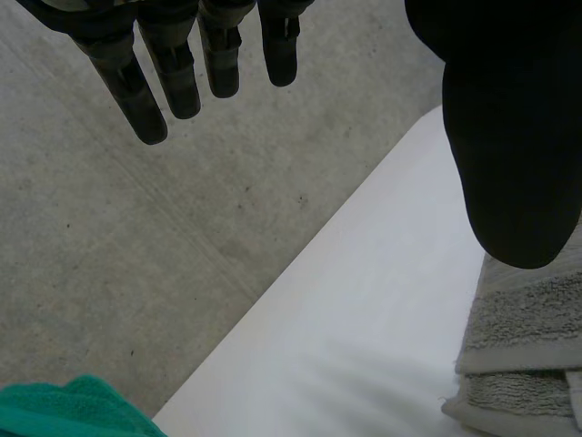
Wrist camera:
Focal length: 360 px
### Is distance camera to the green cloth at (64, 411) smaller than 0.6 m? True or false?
True.

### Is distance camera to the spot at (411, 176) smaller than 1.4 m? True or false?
True.

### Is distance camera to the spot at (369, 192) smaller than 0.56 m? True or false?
False.

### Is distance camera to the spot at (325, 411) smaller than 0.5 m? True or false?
True.

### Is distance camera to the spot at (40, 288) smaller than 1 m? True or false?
True.

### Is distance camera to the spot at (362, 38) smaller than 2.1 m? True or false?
True.

